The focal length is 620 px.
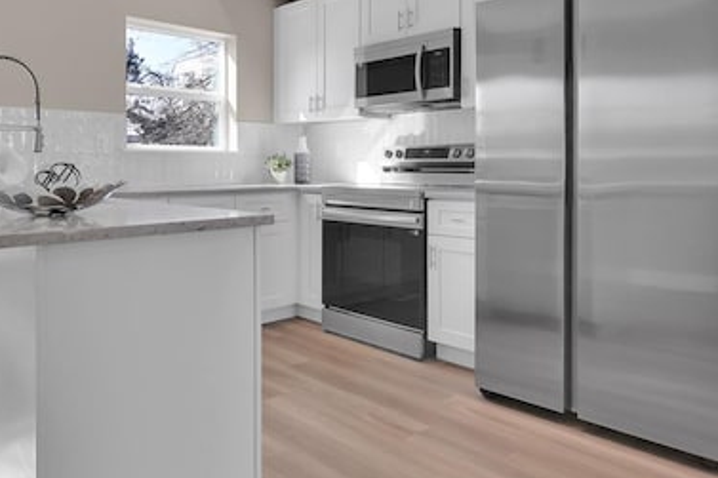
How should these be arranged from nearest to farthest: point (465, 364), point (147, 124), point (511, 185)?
point (511, 185) → point (465, 364) → point (147, 124)

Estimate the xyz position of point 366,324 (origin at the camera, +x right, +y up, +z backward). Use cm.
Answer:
(3, -51, -377)

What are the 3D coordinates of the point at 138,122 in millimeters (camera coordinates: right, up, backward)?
(-1524, 799, -4045)

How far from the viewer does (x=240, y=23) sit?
4438 millimetres

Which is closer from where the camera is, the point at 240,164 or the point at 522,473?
the point at 522,473

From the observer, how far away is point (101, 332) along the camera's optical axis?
139cm

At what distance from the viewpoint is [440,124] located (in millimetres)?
3976

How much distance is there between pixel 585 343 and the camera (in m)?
2.65

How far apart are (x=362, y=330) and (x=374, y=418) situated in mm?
1124

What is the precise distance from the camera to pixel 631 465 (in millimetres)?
2400

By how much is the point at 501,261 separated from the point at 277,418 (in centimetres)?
121

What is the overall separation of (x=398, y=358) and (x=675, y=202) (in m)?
1.69

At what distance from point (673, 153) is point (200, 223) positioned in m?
1.78

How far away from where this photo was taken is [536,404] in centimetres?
283

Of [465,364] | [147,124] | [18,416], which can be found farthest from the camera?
[147,124]

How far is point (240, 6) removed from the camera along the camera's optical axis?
14.6 feet

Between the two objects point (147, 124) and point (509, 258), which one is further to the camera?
point (147, 124)

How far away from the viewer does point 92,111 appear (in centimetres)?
365

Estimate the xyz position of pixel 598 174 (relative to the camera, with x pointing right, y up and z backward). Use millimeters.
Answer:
(937, 264, -2541)

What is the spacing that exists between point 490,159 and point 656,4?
88cm

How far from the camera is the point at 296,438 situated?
2458 millimetres

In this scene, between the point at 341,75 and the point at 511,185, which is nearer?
the point at 511,185

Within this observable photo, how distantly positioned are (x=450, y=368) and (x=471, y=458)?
1033 mm
